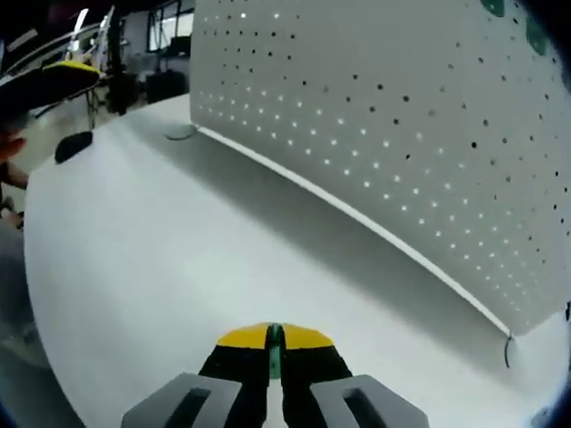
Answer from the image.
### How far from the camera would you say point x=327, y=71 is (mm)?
About 176 mm from the camera.

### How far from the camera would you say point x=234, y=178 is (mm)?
About 264 mm from the camera.

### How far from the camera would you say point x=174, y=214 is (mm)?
About 205 mm from the camera.

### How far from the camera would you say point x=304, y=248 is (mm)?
About 208 mm from the camera.

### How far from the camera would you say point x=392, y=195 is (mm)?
About 209 mm from the camera.

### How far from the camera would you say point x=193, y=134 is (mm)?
About 330 mm from the camera.

